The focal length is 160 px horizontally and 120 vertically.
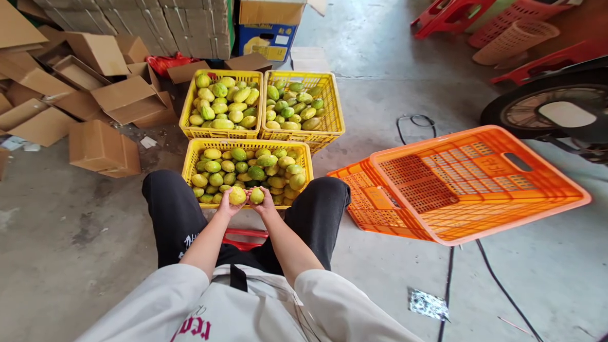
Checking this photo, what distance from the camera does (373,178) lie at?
2.428 ft

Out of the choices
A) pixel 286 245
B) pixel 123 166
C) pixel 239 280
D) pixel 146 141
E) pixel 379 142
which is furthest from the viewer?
pixel 379 142

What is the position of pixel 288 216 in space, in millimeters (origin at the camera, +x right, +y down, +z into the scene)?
(-40, 168, 462)

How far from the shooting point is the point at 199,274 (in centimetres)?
22.7

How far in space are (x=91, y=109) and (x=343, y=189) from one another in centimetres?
132.5

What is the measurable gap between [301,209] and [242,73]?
0.889 m

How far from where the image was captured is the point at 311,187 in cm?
49.3

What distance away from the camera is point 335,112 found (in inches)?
33.27

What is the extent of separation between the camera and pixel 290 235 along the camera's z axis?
14.64 inches

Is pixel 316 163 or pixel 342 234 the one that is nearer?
pixel 342 234

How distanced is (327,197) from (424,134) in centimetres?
115.5

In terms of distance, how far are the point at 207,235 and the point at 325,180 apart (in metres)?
0.361

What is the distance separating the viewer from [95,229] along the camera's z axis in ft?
1.515

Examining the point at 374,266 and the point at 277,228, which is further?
the point at 374,266

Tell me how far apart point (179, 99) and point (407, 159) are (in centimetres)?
143.1

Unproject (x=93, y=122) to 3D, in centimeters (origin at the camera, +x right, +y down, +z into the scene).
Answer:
(-87.0, -28.9, 41.1)

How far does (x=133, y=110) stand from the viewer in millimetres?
581

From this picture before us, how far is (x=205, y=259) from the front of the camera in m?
0.260

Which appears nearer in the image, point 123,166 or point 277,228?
point 277,228

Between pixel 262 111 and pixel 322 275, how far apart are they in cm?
72.9

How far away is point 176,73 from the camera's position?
75.7 centimetres

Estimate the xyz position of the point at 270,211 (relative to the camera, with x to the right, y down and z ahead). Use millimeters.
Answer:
(-95, 160, 479)

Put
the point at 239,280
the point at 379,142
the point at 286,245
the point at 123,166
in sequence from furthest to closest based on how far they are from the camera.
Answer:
the point at 379,142
the point at 123,166
the point at 286,245
the point at 239,280
